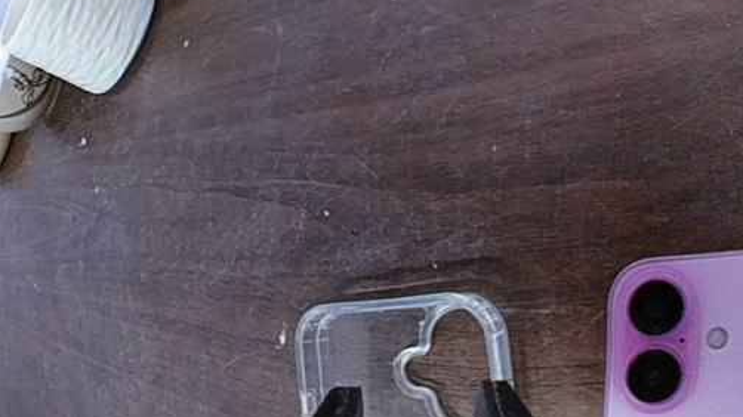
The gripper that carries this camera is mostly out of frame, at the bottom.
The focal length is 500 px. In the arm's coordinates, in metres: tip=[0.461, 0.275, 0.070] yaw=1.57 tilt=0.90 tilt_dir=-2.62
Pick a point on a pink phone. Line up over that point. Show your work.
Pink phone: pixel (734, 364)
Where the gripper would land: (508, 373)
Error right in the picture: about 0.063 m
Error up in the picture: about -0.001 m
Picture right, in the arm's axes = (cos(yaw), sin(yaw)) = (cos(1.57), sin(1.57)) = (0.001, 1.000)
Picture up, in the arm's axes = (-sin(yaw), cos(yaw)) = (-1.000, 0.001)
Move = error right * picture right + error up * picture up = 0.063 * (0.001, 1.000) + (-0.001) * (-1.000, 0.001) = (0.001, 0.063) m
Goal = tip + move = (0.461, 0.275) + (0.001, 0.063) = (0.462, 0.338) m
Distance to move = sqrt(0.001^2 + 0.063^2) = 0.063 m
Lined up before the move (within 0.02 m)? 0.063 >= 0.02, so no
